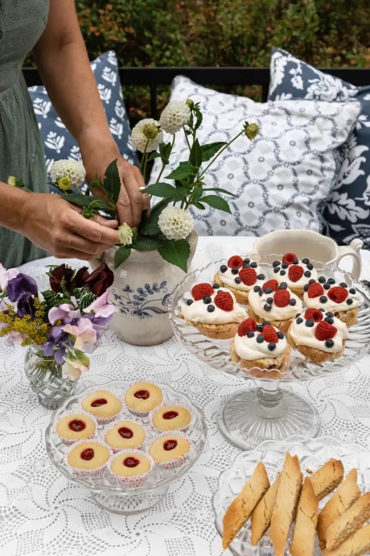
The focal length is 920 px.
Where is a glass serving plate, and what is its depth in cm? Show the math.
Position in the image: (106, 482)
Opposite edges: (51, 459), (203, 448)
Size in pixels = √((203 − 51)² + (459 − 448)²) = 152 px
Physical size ≈ 20.0 cm
Depth = focal length × physical size / size in pixels = 920 × 20.0 / 152 = 121.1 cm
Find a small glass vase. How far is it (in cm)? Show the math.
Position in the image: (47, 378)
Opposite edges: (27, 347), (62, 403)
Size in pixels = √((62 − 27)² + (403 − 347)²) = 66 px
Physical size ≈ 9.6 cm
Depth = focal length × physical size / size in pixels = 920 × 9.6 / 66 = 133.8 cm
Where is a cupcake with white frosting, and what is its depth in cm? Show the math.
Position in the image: (213, 311)
Opposite edges: (187, 299), (238, 325)
Size in pixels = √((238 − 187)² + (325 − 299)²) = 57 px
Physical size ≈ 8.5 cm
Depth = focal length × physical size / size in pixels = 920 × 8.5 / 57 = 137.2 cm
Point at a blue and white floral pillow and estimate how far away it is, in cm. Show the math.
Position in the image: (112, 108)
Opposite edges: (44, 142), (121, 92)
Size in pixels = √((121 − 44)² + (142 − 92)²) = 92 px
Physical size ≈ 23.8 cm
Depth = focal length × physical size / size in pixels = 920 × 23.8 / 92 = 238.0 cm
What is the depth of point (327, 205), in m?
2.303
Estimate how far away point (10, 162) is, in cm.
168.8
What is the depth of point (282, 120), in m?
2.203
